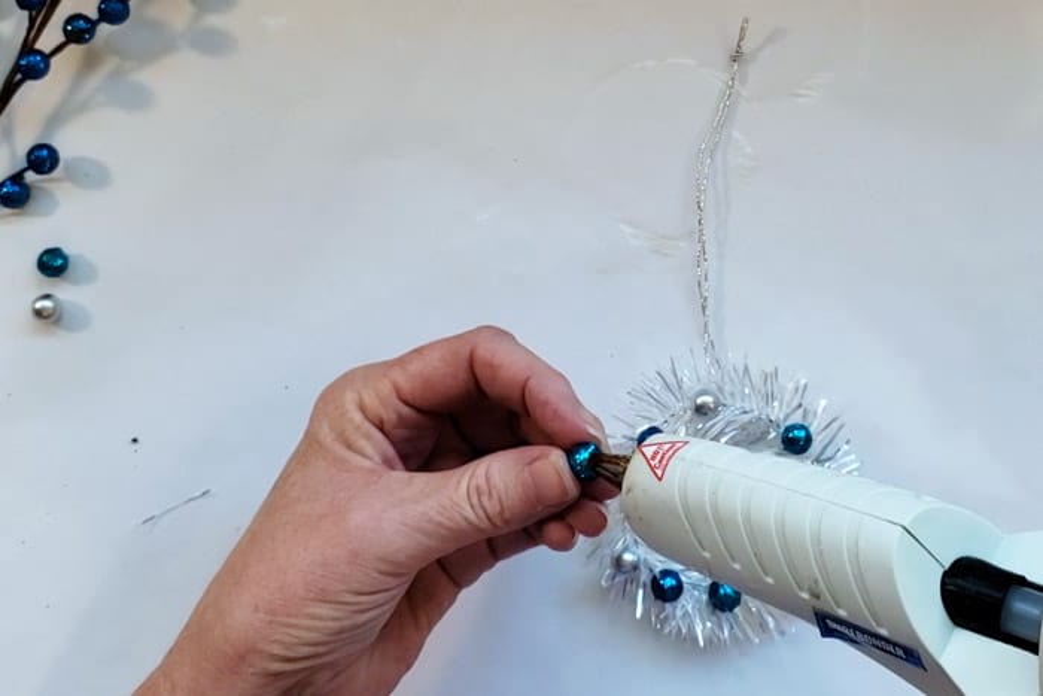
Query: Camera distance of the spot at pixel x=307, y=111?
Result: 72.8 centimeters
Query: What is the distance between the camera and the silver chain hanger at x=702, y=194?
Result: 70.9 centimeters
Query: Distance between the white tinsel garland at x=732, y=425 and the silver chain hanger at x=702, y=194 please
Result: 9.8 centimeters
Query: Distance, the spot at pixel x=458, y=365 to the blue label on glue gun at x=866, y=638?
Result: 17.8 centimeters
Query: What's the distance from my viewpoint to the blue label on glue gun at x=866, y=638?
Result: 50.7 centimeters
